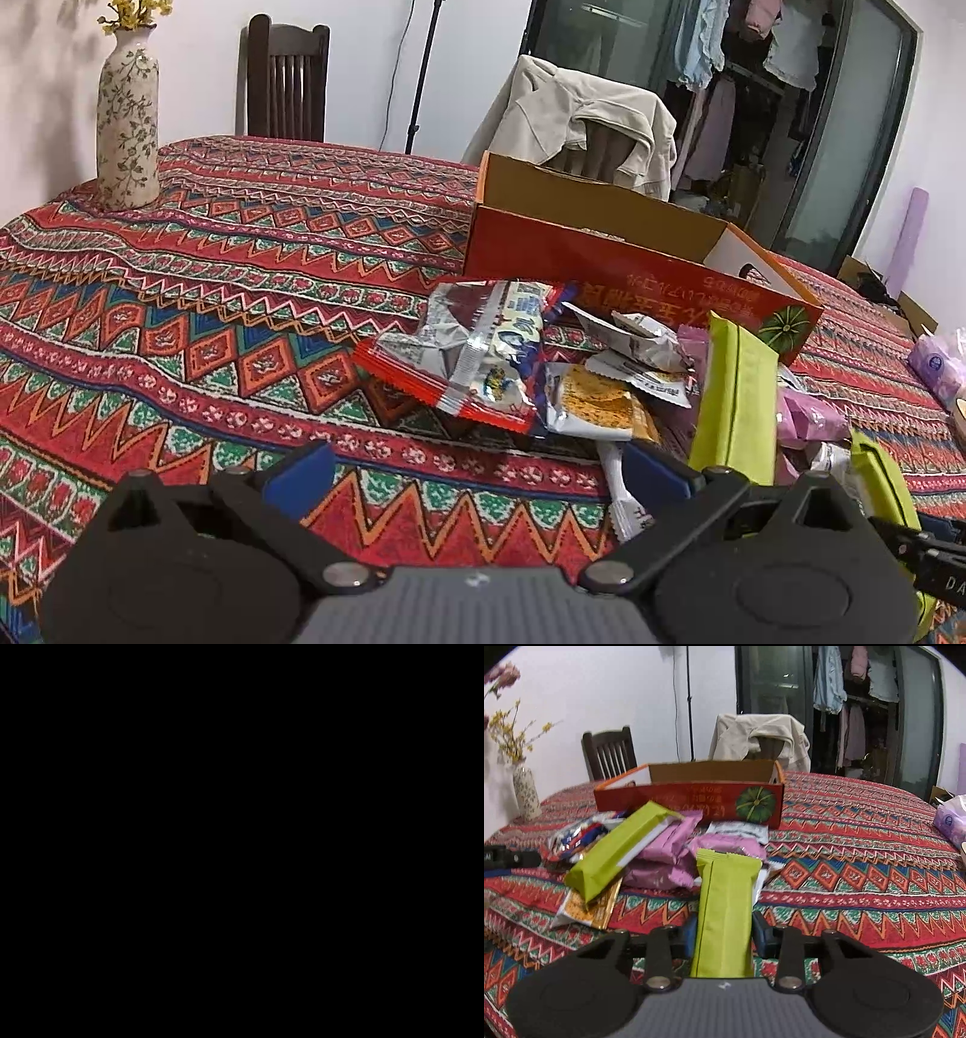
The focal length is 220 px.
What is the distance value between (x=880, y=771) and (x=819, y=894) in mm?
4059

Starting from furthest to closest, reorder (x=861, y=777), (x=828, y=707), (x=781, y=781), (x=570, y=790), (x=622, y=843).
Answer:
1. (x=861, y=777)
2. (x=828, y=707)
3. (x=570, y=790)
4. (x=781, y=781)
5. (x=622, y=843)

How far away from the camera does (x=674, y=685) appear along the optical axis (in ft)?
4.466

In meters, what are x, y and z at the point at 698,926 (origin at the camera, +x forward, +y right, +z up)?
(0.119, -0.015, -0.035)

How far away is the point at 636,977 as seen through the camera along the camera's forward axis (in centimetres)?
13.3

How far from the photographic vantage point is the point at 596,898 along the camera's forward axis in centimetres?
18.8

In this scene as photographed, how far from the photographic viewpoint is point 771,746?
1.110 meters

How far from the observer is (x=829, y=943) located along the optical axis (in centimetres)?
7.7

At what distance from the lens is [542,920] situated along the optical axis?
17.9 centimetres

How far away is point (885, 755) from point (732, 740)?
3.340 meters

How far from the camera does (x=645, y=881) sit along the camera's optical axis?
0.219m

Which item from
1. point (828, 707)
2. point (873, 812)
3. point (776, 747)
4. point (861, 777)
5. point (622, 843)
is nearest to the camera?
point (622, 843)

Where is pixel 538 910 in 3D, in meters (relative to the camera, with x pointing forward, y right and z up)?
(0.190, -0.219, -0.055)

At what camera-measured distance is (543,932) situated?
0.547ft

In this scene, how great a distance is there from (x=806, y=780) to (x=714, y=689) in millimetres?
1545

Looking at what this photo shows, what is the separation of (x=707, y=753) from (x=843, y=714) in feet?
6.928

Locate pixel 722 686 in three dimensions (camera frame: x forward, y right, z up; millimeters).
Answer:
(1470, -20, 1508)

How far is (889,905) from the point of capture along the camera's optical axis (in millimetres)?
186

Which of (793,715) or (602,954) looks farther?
(793,715)

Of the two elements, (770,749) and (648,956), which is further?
(770,749)

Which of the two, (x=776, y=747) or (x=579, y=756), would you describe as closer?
(x=579, y=756)

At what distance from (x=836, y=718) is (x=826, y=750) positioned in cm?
54.8

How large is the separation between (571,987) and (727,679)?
2126mm
